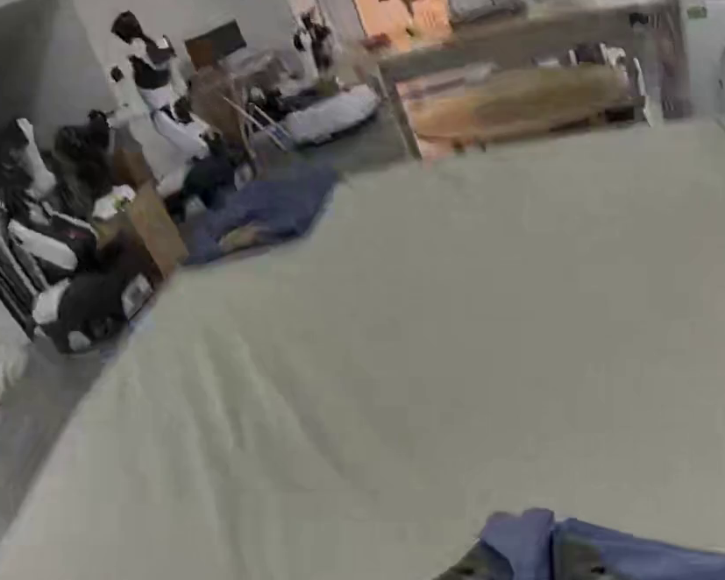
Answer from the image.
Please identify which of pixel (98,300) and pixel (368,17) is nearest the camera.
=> pixel (98,300)
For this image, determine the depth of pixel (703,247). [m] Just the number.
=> 0.43
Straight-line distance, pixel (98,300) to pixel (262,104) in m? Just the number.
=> 2.33
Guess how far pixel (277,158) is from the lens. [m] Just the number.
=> 4.03
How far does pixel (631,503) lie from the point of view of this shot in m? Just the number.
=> 0.27
